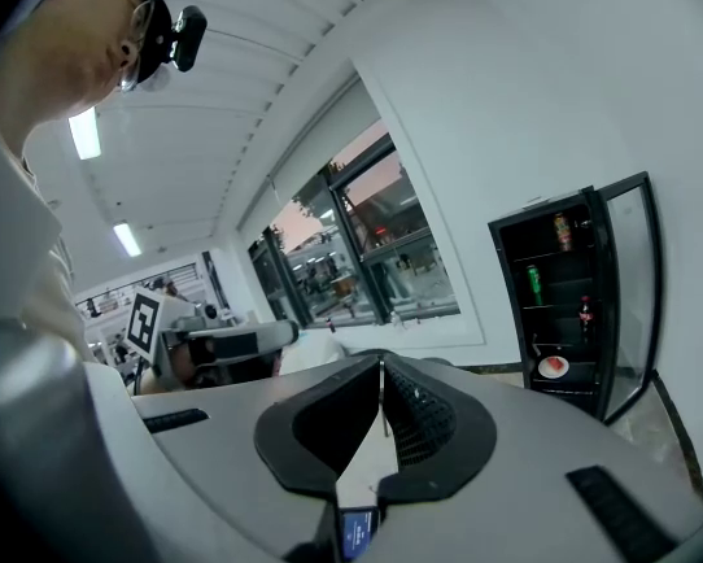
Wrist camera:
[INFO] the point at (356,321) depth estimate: 226.0 cm
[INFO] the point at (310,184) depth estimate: 193.3 cm
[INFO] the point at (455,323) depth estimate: 127.7 cm
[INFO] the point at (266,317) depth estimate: 366.1 cm
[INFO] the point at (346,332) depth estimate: 219.3 cm
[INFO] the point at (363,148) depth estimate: 141.7 cm
